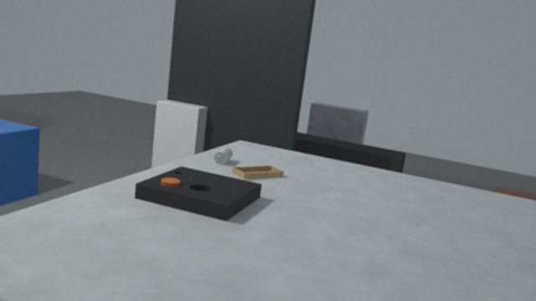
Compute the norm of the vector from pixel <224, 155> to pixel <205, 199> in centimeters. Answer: 37.2
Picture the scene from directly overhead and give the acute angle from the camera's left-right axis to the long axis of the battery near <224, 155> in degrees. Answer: 79
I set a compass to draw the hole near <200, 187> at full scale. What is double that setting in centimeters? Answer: 4.2
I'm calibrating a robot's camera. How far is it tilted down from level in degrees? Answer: 12
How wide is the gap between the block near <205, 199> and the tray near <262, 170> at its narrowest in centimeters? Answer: 10.3
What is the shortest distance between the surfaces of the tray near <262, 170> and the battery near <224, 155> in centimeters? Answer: 6.3
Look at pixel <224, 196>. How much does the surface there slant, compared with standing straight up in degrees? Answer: 90
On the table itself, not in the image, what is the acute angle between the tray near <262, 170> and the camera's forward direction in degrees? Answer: 54
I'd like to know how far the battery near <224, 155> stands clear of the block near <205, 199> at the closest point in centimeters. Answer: 18.1
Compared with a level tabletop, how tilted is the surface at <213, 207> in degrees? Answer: 90
